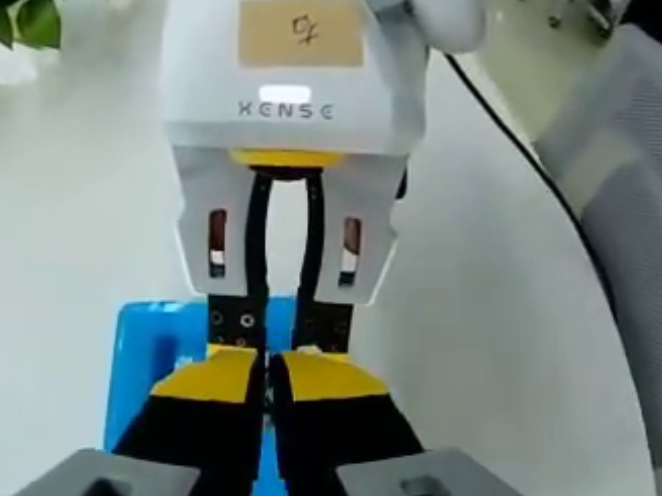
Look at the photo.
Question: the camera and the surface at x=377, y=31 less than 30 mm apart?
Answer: no

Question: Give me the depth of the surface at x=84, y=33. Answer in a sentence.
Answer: The depth is 532 mm.

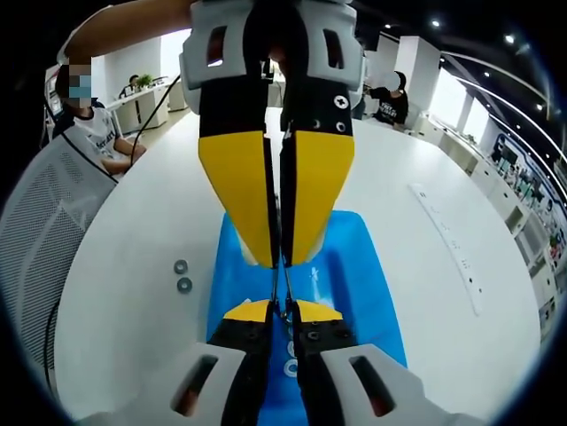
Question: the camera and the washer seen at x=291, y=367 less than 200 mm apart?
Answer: yes

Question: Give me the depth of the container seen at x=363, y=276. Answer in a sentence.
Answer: The depth is 142 mm.

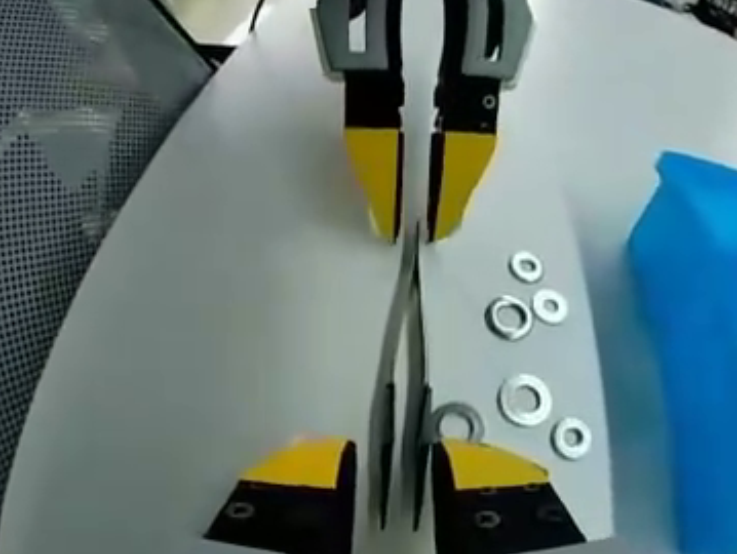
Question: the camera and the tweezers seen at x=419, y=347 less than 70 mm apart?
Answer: no

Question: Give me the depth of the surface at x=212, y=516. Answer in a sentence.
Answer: The depth is 116 mm.

